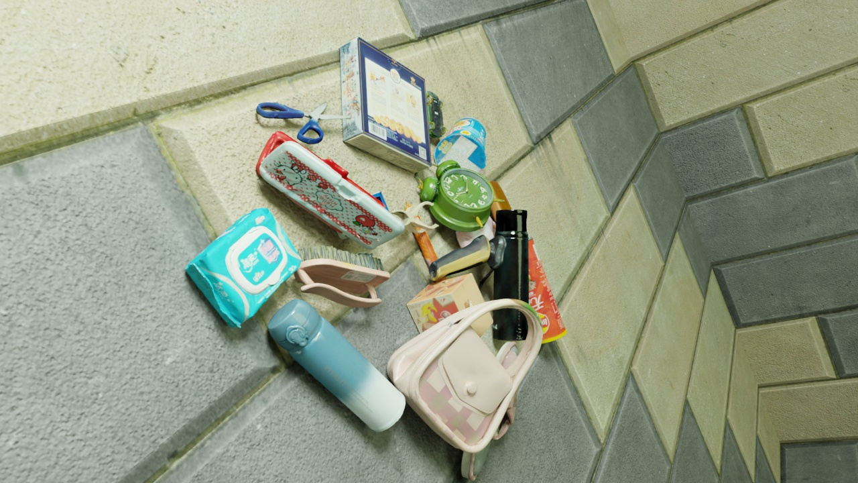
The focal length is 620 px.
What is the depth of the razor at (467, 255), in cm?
106.6
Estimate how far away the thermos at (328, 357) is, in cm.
79.5
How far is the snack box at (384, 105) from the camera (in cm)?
105.0
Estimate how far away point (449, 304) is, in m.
0.960
